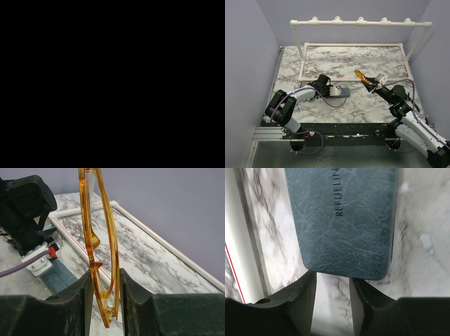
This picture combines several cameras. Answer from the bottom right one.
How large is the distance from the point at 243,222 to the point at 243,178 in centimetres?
4.2

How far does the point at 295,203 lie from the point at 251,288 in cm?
13.8

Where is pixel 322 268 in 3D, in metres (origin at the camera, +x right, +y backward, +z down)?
(-0.011, -0.113, 0.012)

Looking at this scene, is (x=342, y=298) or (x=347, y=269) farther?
(x=342, y=298)

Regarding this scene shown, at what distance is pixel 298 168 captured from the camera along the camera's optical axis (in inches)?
3.52

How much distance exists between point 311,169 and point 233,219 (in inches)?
4.25

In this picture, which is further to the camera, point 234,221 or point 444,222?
point 234,221

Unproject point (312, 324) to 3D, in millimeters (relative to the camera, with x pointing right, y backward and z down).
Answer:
(-34, -212, 99)

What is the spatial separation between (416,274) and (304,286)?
9.2 cm

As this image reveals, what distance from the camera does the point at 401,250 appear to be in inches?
4.96

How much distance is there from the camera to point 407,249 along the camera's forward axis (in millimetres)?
124

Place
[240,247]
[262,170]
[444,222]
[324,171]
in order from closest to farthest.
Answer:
[324,171] < [444,222] < [262,170] < [240,247]

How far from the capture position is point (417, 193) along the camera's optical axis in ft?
0.347

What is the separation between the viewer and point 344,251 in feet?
0.333

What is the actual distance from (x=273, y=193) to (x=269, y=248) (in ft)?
0.207

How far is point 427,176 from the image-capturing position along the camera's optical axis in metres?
0.100

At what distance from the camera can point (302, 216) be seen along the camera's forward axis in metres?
0.101

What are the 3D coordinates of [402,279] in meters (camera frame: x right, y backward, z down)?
(0.057, -0.136, 0.024)

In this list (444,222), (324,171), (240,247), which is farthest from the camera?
(240,247)

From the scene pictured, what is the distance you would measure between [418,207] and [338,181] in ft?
0.202

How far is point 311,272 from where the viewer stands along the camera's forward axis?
0.129m

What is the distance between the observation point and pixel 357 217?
0.090 metres

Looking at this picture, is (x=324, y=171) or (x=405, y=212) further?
(x=405, y=212)
